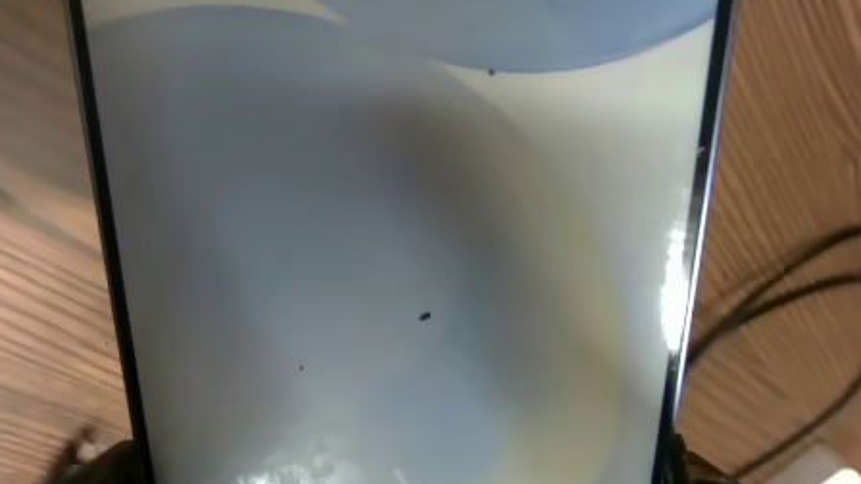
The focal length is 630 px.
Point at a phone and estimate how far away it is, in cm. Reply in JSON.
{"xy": [404, 91], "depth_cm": 7.0}
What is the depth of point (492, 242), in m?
0.08
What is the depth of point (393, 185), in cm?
7.3
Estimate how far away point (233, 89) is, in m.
0.07
